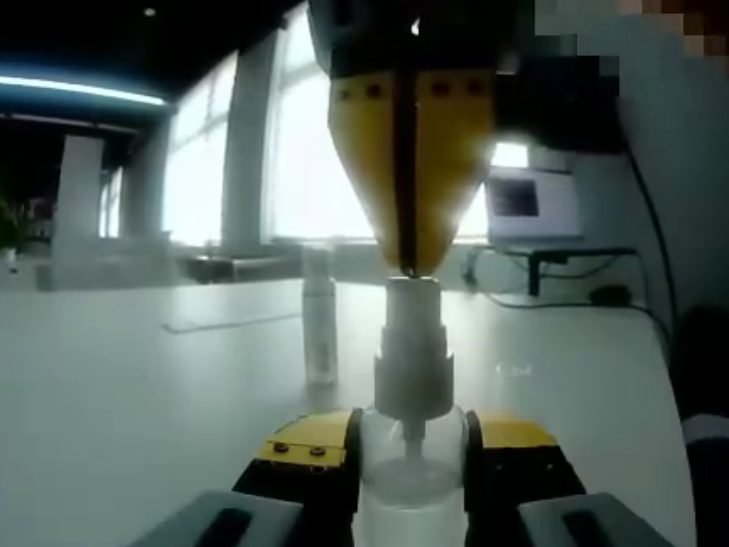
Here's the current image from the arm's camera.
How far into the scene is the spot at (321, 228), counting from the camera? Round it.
208 centimetres

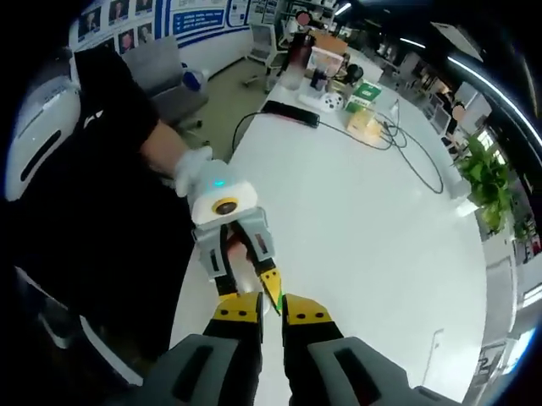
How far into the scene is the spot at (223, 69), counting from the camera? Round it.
225 centimetres

